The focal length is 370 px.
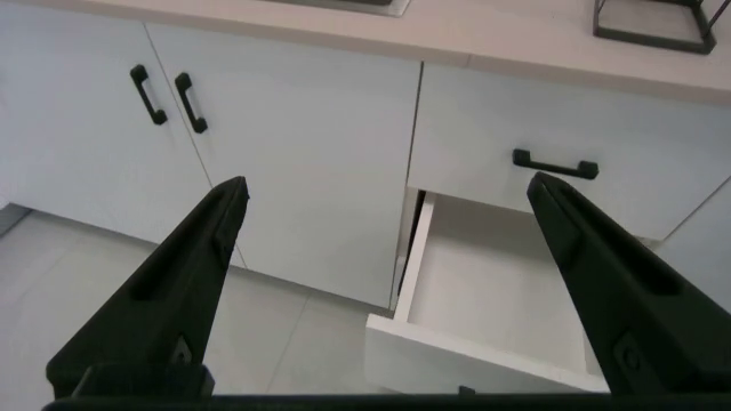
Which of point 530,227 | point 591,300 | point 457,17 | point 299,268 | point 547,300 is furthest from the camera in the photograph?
point 299,268

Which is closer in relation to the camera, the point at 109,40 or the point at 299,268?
the point at 109,40

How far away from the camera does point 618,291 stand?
0.09 metres

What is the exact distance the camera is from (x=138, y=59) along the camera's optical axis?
0.55 metres

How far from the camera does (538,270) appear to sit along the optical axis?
68.8cm

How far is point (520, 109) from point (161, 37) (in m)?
0.49

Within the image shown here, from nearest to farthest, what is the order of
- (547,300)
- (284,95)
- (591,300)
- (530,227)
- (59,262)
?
(591,300) → (284,95) → (547,300) → (530,227) → (59,262)

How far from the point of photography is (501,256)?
70.5 centimetres

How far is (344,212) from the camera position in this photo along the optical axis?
26.34 inches

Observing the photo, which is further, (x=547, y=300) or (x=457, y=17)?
(x=547, y=300)

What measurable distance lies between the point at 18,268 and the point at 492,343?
4.340ft

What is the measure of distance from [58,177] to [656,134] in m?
1.18

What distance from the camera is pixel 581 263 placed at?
0.10 meters

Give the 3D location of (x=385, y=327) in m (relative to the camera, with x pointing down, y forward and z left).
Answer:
(0.142, 0.446, -0.027)

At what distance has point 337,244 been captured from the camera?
74.4 cm

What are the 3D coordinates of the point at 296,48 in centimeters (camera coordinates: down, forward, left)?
(-20.2, 46.2, 8.4)

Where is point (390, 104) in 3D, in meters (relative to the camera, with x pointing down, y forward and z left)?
(-0.137, 0.484, -0.035)

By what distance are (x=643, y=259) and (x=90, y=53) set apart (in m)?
0.74

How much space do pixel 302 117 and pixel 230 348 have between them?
0.68m

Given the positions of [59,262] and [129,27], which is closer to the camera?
[129,27]

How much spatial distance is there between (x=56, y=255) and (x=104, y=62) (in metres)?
0.83

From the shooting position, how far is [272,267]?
890mm

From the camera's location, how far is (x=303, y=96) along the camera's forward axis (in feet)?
1.68
